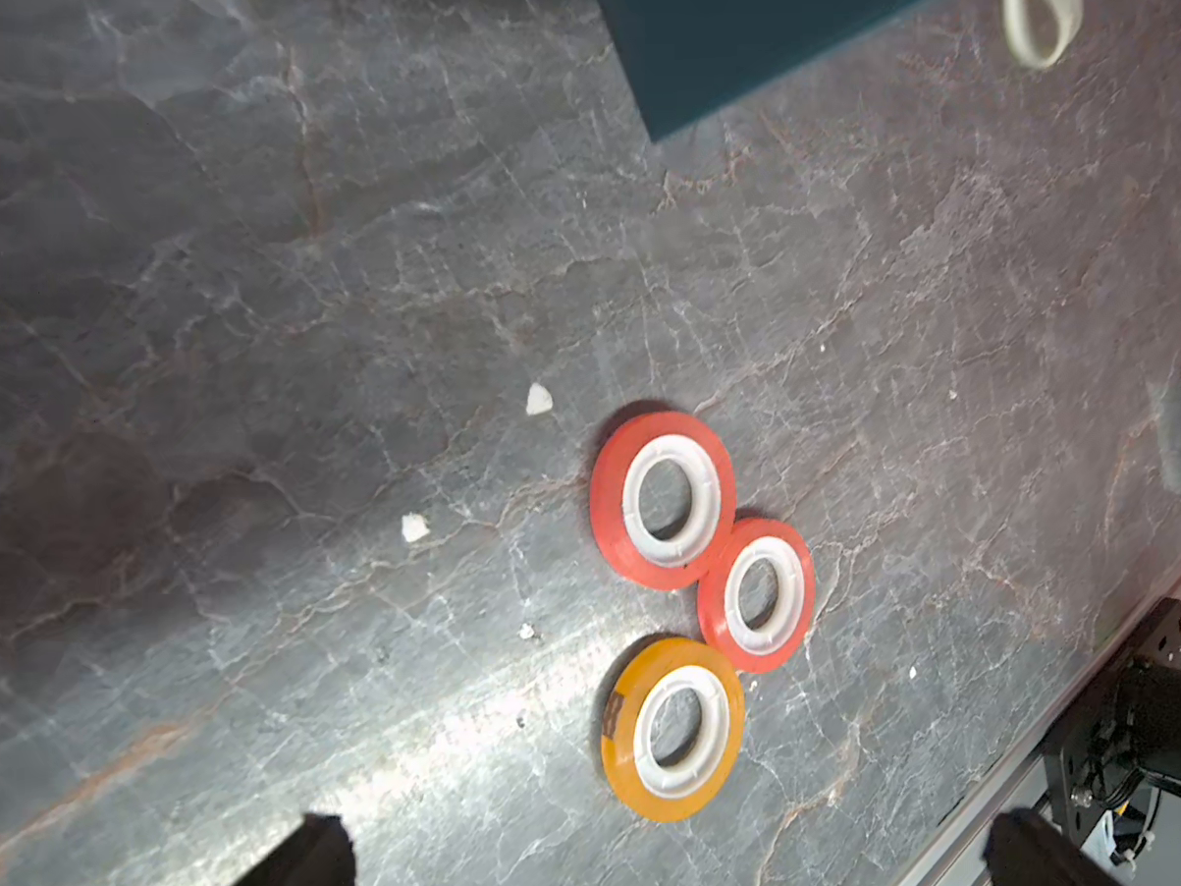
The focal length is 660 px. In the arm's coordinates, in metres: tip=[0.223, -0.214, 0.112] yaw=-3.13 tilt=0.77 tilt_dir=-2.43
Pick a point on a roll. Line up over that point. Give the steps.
Roll: pixel (667, 792)
Spot straight below the gripper: (441, 670)
Error right in the picture: about 0.070 m
Error up in the picture: about -0.048 m
Picture right, in the arm's axes = (cos(yaw), sin(yaw)) = (cos(-3.13), sin(-3.13)) = (-1.000, -0.012)
Picture up, in the arm's axes = (-sin(yaw), cos(yaw)) = (0.012, -1.000)
Move = error right * picture right + error up * picture up = 0.070 * (-1.000, -0.012) + (-0.048) * (0.012, -1.000) = (-0.071, 0.047) m
Target = tip + move = (0.223, -0.214) + (-0.071, 0.047) = (0.152, -0.167) m
Length of the move = sqrt((-0.071)^2 + 0.047^2) = 0.085 m
Lined up to begin with (within 0.02 m)? 0.085 >= 0.02, so no
